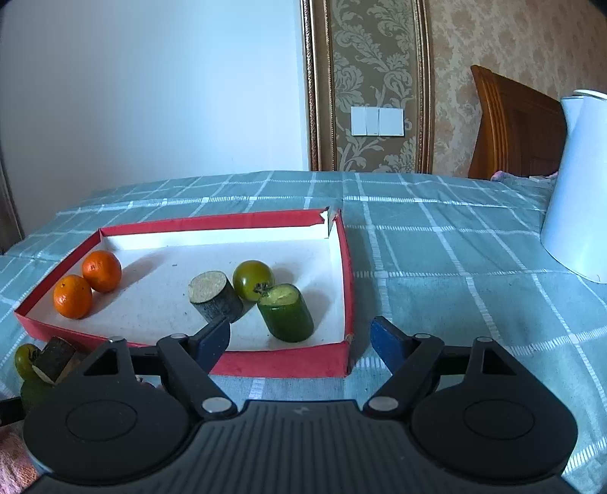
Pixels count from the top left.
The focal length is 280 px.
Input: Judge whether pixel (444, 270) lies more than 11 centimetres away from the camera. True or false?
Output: true
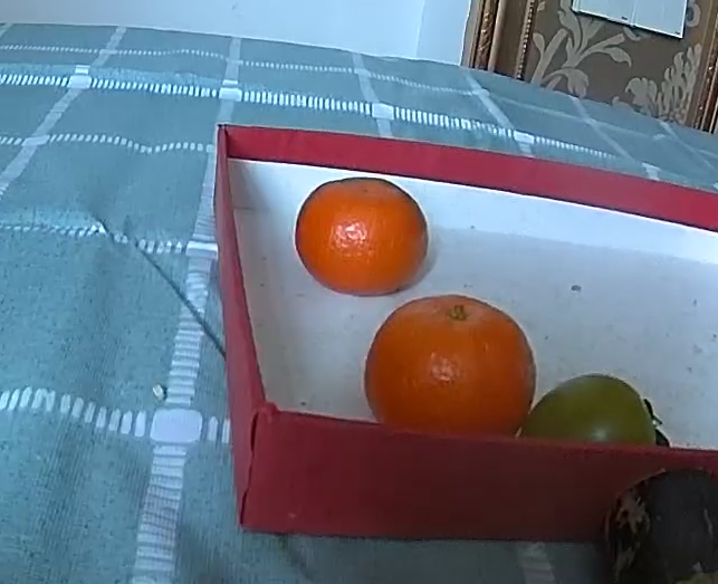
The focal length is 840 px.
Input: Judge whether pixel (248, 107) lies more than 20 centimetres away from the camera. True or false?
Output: true
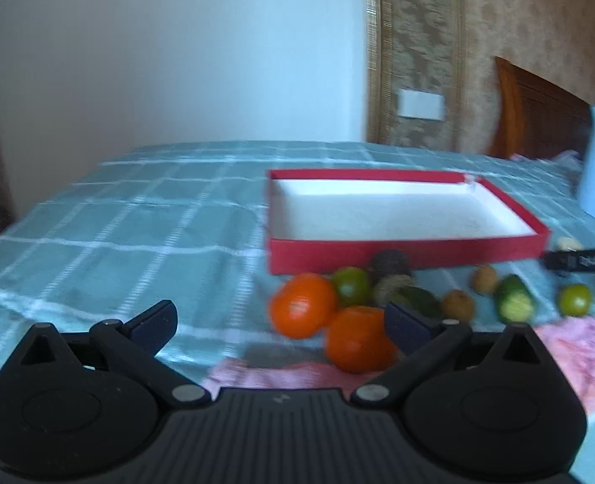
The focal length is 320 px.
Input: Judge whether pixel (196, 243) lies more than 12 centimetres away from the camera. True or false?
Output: true
